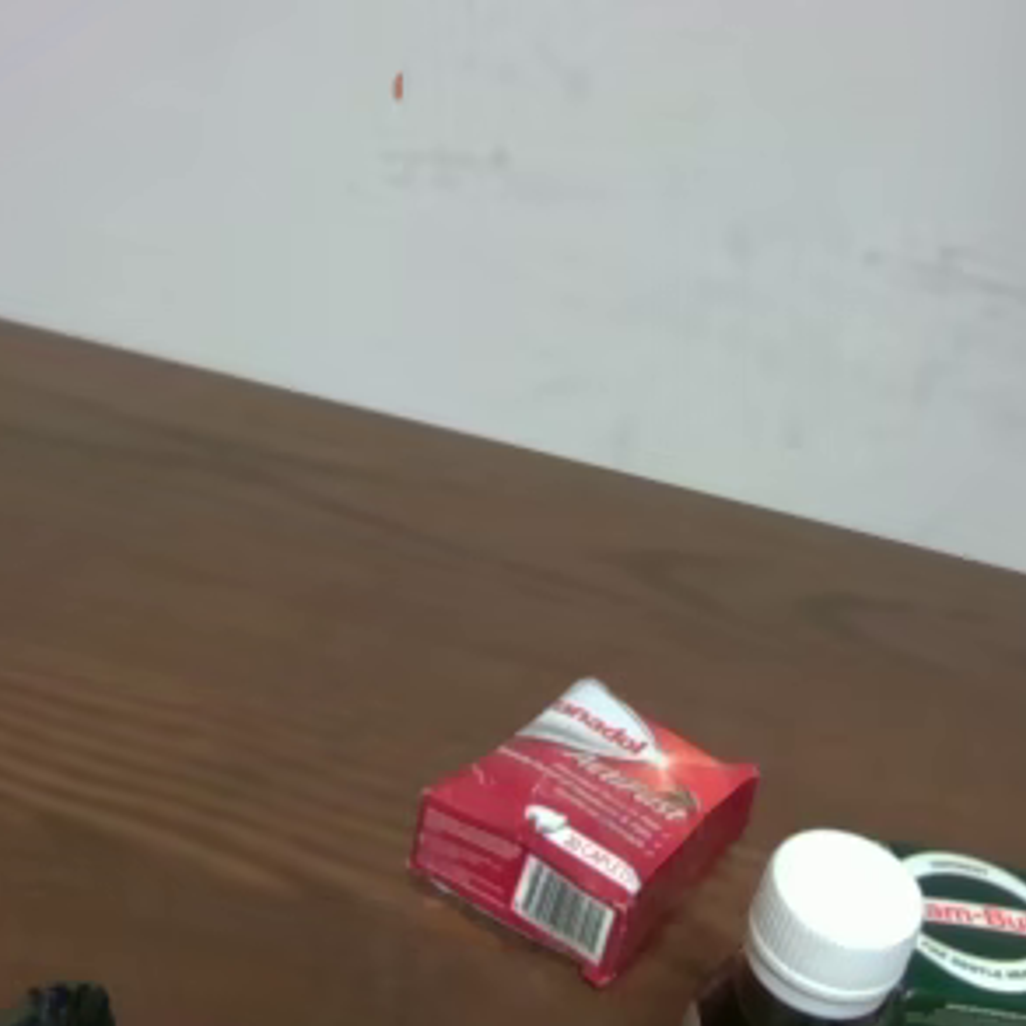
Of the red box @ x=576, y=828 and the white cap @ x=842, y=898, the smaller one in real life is the white cap.
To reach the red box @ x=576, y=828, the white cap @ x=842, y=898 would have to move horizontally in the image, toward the left.
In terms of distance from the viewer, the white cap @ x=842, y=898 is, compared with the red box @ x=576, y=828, closer.
